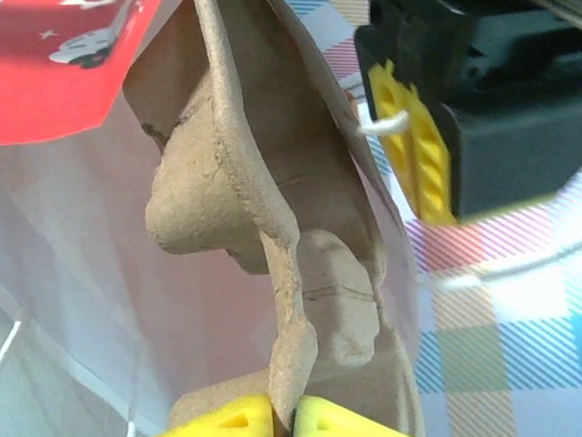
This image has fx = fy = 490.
### Is the spot at pixel (451, 192) nearer to the camera than the brown pulp cup carrier seen at (244, 185), or the other way round?
The brown pulp cup carrier seen at (244, 185)

### The spot at pixel (434, 408) vs the spot at pixel (371, 82), which is nearer the lens?
The spot at pixel (371, 82)

### How far from the camera would you say the spot at pixel (510, 323) is?
0.665 m

### I'd like the distance from the camera to the spot at pixel (347, 34).
0.767 m

